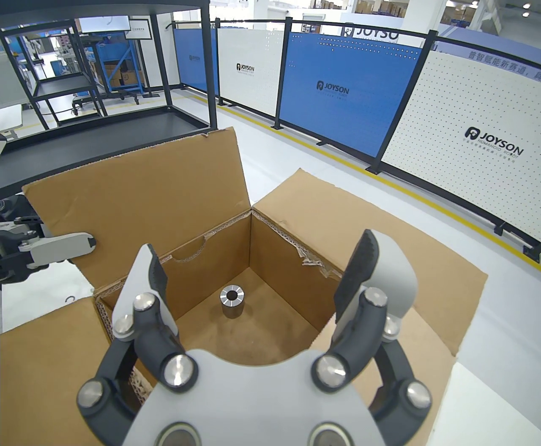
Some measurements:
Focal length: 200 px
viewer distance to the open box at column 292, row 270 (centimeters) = 32.6
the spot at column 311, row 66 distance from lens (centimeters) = 212.0
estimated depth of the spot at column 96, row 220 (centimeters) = 19.9
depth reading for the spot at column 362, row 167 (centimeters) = 211.6
